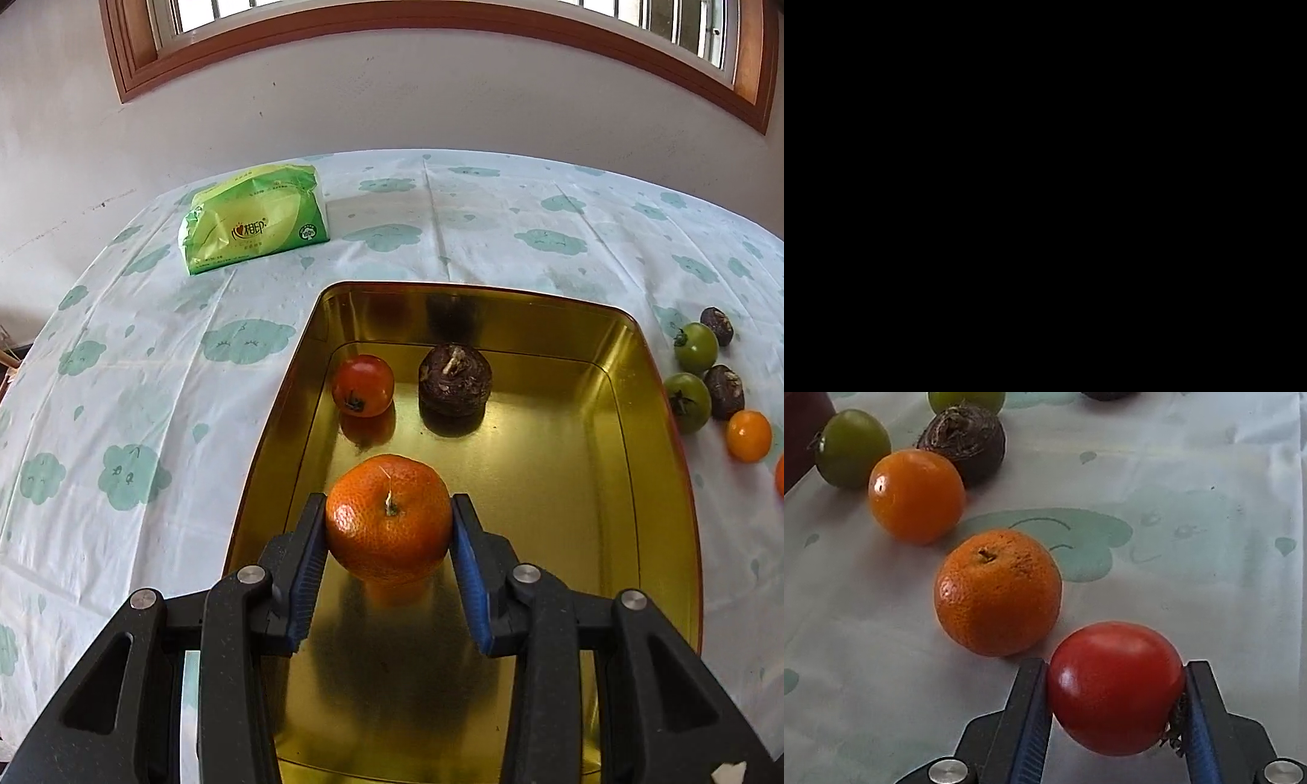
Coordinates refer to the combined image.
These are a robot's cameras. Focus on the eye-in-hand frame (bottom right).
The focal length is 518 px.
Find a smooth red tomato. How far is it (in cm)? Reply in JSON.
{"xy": [1115, 688], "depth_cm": 10.3}
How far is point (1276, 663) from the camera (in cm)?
14.0
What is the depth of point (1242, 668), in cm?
14.1
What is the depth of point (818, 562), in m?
0.191
